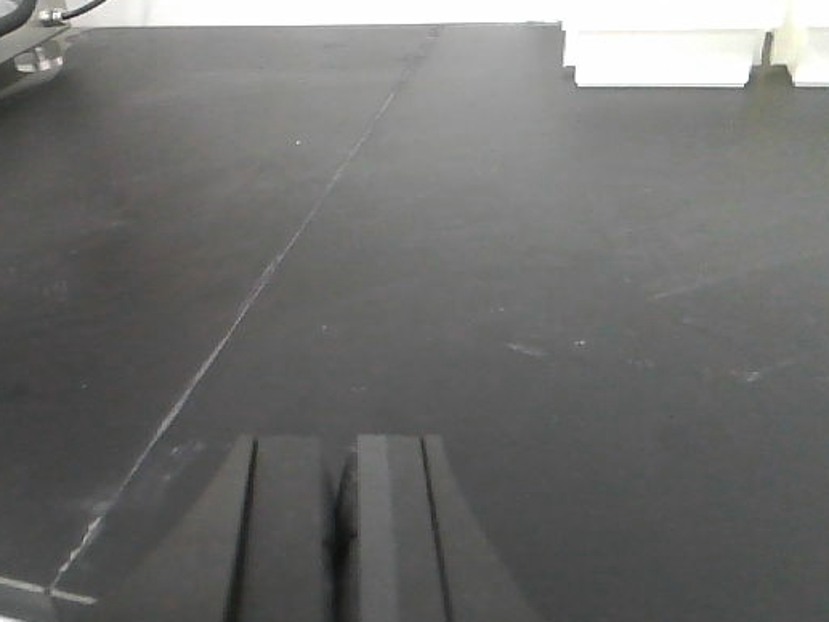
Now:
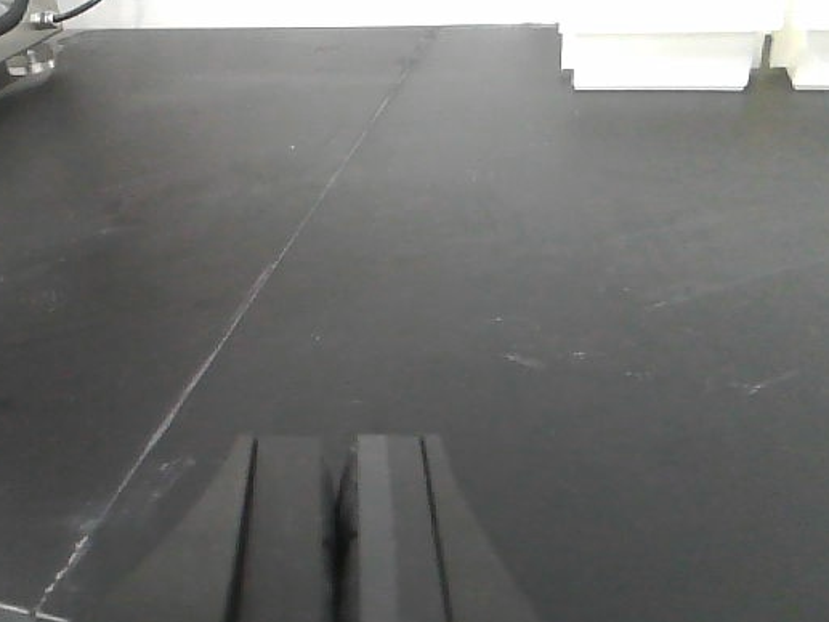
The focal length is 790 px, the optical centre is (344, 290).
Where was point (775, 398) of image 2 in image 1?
[773, 385]
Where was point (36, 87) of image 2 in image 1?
[44, 83]
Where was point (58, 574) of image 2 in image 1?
[72, 554]
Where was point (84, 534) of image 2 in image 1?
[96, 516]
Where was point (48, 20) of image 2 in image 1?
[57, 17]
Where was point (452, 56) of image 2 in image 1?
[457, 54]
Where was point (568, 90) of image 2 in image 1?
[571, 87]
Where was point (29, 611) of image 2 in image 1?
[44, 589]
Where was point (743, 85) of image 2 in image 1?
[743, 82]
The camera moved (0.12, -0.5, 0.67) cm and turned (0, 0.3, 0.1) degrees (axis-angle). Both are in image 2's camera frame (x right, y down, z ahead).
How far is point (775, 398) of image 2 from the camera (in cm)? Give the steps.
Match in image 1: (773, 385)
Lens distortion: small
Corrected for the turn = (773, 385) rotated by (0, -0.3, -0.1) degrees = (768, 384)
Disparity in y = 384 - 398 = -14 px
Pixels from centre = 384 - 290 = 94 px
Depth = (focal length * move down - pixels from centre * move ahead) / disparity = (790 * (-0.5) - 94 * 0.67) / (-14) = (-395 - 62.98) / (-14) = -457.98 / (-14) = 32.7 cm
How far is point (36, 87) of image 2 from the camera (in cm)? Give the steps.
Match in image 1: (44, 83)
Lens distortion: small
Corrected for the turn = (44, 83) rotated by (0, -0.3, -0.1) degrees = (39, 83)
Disparity in y = 83 - 87 = -4 px, too small to triangulate
Depth by eye: about 84.5 cm
